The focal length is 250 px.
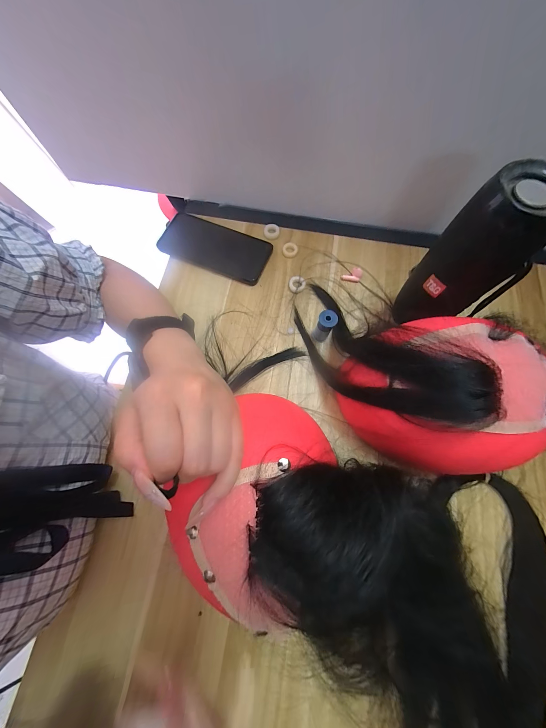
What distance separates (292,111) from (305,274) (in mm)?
174

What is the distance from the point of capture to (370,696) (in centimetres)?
22.7

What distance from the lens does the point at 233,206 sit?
404 millimetres

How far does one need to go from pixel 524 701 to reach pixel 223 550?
0.319 metres

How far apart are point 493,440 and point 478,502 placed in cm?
14.2

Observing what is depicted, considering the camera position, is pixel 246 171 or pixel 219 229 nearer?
pixel 246 171

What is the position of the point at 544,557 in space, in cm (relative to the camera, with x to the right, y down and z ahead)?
(29.4, 21.0, 26.6)

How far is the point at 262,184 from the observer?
0.341 m

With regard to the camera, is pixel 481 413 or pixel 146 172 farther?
pixel 146 172

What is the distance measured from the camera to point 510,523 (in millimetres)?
275

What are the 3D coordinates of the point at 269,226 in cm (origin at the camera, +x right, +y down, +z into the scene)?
(-0.5, -21.7, 38.6)

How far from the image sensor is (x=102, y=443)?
25.6 centimetres

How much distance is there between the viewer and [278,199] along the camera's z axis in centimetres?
36.7

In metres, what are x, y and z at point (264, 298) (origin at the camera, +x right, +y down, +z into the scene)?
(-0.012, -0.094, 0.353)

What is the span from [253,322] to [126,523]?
0.278m

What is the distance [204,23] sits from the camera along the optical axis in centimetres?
13.5

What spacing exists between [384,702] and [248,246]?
532 mm

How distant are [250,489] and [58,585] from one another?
18.6 cm

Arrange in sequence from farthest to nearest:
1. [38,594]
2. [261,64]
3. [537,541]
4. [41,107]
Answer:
[41,107], [537,541], [38,594], [261,64]

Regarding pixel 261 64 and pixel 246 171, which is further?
pixel 246 171

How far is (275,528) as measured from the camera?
16.1cm

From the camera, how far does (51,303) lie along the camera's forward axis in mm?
207

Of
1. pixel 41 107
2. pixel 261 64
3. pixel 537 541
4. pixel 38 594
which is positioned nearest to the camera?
pixel 261 64
